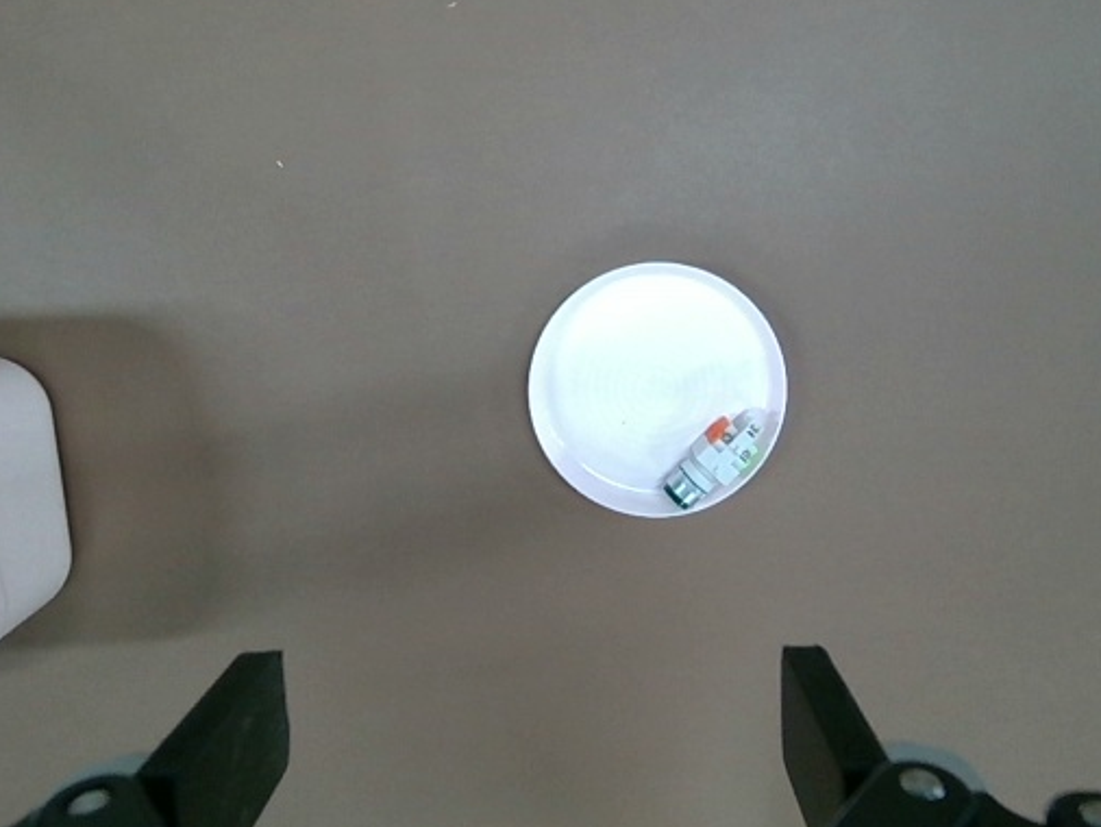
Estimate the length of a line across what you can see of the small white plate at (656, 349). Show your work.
Physical span ≈ 18.5 cm
Edge pixels: (529, 390), (786, 390)
Span in pixels = 786 − 529 = 257 px
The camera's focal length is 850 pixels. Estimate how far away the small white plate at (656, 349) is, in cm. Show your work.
Distance = focal length × physical span ÷ span in pixels = 850 × 18.5 ÷ 257 = 61.2 cm
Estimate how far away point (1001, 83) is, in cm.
58.3
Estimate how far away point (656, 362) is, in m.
0.61
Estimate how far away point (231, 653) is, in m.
0.65
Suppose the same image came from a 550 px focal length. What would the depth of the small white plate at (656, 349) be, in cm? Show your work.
Distance = focal length × physical span ÷ span in pixels = 550 × 18.5 ÷ 257 = 39.6 cm
